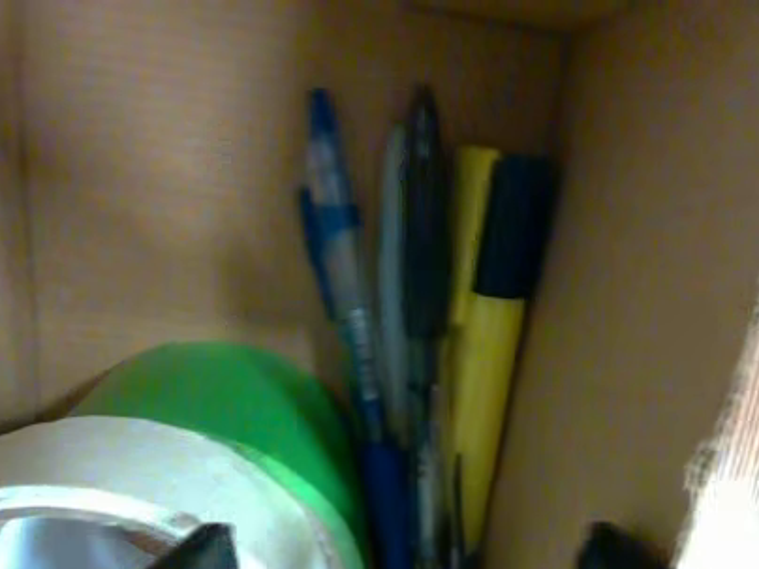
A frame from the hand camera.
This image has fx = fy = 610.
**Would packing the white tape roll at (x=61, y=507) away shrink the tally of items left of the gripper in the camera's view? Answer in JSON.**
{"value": "yes"}

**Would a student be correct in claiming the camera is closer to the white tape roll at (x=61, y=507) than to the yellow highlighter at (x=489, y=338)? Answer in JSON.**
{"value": "yes"}

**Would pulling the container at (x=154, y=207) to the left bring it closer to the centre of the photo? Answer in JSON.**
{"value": "no"}

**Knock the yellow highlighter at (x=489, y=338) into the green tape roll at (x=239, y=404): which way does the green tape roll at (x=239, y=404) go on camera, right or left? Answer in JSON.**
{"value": "left"}

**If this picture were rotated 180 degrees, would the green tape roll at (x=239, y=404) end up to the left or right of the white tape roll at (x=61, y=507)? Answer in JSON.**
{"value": "left"}

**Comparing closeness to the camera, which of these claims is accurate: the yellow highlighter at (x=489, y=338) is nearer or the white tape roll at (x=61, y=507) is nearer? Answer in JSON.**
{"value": "the white tape roll is nearer"}

